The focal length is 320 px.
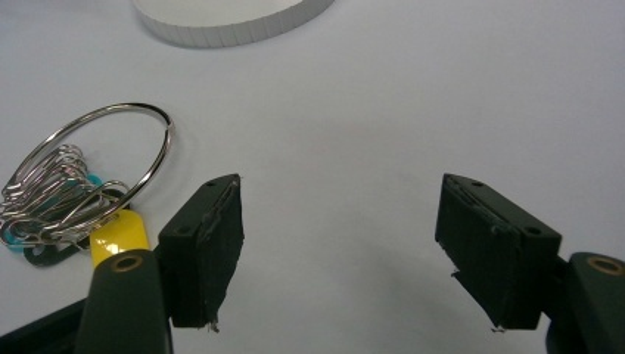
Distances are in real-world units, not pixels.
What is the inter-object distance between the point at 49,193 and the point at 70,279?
4.2 cm

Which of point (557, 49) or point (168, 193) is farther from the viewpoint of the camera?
point (557, 49)

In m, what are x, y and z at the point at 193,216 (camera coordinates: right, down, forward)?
(-0.027, 0.009, 0.073)

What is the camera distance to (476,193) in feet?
0.273

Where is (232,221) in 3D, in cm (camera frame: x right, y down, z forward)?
(-2.1, 1.2, 8.5)

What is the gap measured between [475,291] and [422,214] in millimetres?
63

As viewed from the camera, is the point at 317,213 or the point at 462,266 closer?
the point at 462,266

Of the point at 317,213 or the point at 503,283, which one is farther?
the point at 317,213

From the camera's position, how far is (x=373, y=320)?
0.122m

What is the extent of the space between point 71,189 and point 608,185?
244mm

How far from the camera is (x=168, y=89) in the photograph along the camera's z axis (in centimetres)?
20.3

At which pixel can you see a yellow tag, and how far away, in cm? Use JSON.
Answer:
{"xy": [123, 230], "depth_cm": 14.3}

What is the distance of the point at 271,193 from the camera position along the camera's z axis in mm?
155

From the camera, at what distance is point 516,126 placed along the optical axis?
162 mm

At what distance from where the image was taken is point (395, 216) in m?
0.143

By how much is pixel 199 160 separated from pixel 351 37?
12.6 centimetres

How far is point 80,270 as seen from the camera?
14.4cm

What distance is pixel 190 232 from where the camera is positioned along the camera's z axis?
0.066m

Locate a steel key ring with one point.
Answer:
(90, 168)
